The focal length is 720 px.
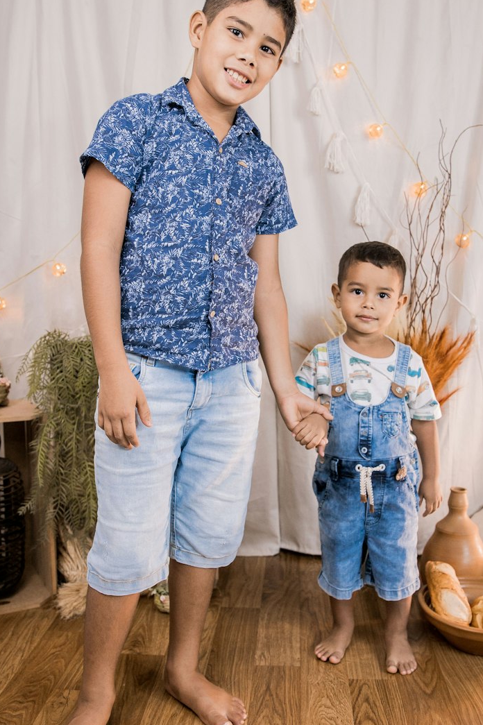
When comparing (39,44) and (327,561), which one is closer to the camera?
(327,561)

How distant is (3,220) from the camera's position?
2.31 metres

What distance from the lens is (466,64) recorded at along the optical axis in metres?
2.25

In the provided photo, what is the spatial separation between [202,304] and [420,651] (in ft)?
3.45

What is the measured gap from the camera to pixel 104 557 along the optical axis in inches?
52.5

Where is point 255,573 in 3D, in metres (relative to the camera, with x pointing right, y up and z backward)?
(0.04, -0.66, -2.24)

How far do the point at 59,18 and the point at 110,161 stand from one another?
1.31 metres

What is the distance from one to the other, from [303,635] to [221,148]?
47.7 inches

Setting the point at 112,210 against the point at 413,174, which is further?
the point at 413,174

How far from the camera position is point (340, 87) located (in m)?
2.27

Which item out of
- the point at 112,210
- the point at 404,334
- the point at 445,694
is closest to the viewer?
the point at 112,210

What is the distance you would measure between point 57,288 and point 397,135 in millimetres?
1191

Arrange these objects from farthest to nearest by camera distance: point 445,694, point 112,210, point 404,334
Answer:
point 404,334 → point 445,694 → point 112,210

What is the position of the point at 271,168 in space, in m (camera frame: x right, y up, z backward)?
(0.06, 0.39, -1.45)

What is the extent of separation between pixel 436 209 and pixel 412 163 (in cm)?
17

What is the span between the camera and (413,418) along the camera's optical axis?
1.77 metres

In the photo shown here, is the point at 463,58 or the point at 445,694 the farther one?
the point at 463,58

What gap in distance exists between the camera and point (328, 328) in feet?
7.13

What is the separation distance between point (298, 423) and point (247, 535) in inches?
41.1

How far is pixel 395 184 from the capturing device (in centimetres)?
229

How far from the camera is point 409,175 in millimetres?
2279

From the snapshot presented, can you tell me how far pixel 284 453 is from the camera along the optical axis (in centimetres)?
237

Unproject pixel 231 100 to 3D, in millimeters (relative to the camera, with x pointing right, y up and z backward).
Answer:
(-18, 480, -1321)
